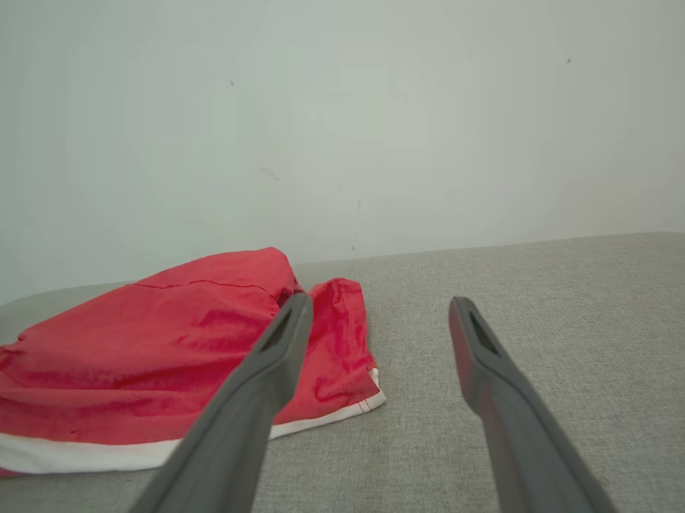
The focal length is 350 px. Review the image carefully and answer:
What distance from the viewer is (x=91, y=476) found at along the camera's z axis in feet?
0.718

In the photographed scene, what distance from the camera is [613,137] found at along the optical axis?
51.8cm

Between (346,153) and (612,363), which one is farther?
(346,153)

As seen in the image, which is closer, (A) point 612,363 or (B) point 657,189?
(A) point 612,363

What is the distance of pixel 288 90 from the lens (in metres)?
0.586

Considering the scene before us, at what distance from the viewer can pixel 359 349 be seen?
0.801 feet

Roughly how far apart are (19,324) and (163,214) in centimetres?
33.5

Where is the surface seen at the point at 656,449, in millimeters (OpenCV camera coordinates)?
(157, 98, 155)

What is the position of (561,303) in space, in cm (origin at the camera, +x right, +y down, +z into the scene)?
(17.8, 3.9, 26.7)

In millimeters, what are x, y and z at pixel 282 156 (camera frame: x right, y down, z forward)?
(-108, -178, 640)

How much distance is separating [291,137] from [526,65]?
398mm

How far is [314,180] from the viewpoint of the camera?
25.56 inches

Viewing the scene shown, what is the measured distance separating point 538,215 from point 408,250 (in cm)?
25.1

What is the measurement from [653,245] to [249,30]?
0.629 m

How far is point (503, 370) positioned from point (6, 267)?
1166 mm

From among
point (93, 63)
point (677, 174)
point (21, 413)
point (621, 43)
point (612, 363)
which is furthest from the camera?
point (93, 63)

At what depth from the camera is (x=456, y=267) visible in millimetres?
357

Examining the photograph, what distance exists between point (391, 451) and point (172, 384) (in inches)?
5.88

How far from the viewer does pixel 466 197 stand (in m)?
0.612

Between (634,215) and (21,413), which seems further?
(634,215)

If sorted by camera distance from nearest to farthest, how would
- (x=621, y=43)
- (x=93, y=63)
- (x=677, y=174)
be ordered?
1. (x=621, y=43)
2. (x=677, y=174)
3. (x=93, y=63)

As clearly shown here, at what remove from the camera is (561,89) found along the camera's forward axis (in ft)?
1.652

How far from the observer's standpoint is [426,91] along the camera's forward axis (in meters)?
0.546
